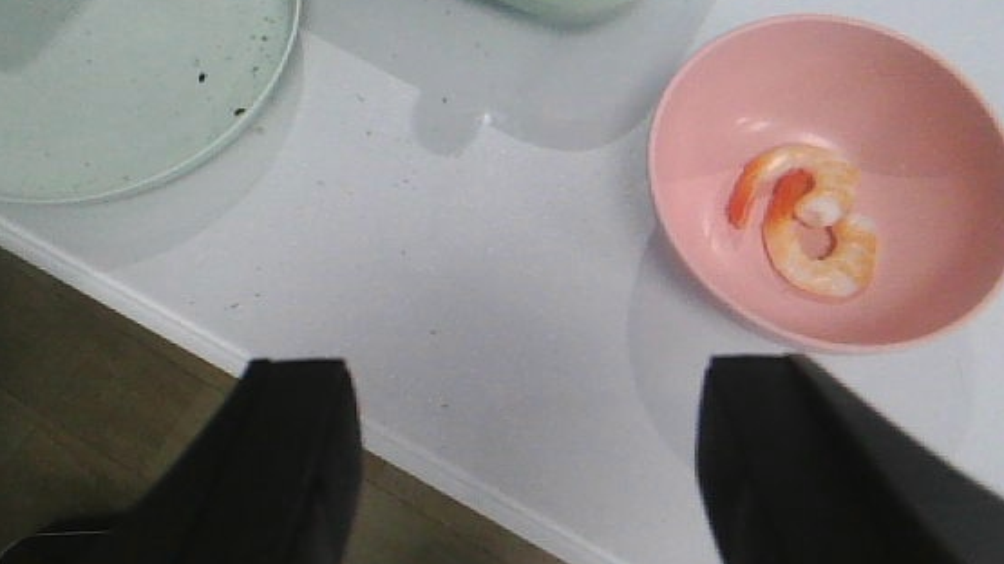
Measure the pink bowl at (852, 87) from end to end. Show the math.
Physical size ≈ 13.2 cm
Opposite edges: (701, 50), (966, 315)
Size in the image = √((966 − 701)² + (315 − 50)²) = 375 px
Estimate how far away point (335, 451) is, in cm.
9.7
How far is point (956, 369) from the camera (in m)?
0.352
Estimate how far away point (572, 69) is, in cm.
40.8
